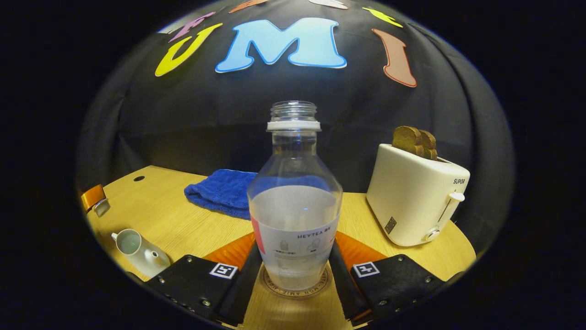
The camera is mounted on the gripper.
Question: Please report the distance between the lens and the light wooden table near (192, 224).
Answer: 19.9 cm.

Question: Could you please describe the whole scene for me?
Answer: A clear plastic bottle stands between the jaws of a gripper at a light wooden table. A blue towel and a pale cup lying on its side are to the left, and a cream toaster with slices of bread is to the right. Behind them is a dark backdrop with large colourful letters on it.

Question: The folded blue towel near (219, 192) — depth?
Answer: Estimated at 27.0 cm.

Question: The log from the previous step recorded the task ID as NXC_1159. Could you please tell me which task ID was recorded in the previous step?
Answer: The recorded task ID was NXC_1159.

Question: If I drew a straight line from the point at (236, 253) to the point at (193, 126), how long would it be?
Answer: Looks like 42.3 cm.

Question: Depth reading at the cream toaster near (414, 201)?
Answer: It's about 14.0 cm away.

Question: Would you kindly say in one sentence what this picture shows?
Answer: The picture shows a wide-angle view of a gripper at a clear bottle, with a towel, a cup and a toaster on the table around it.

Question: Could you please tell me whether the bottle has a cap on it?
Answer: No, the bottle is open, with no cap on it.

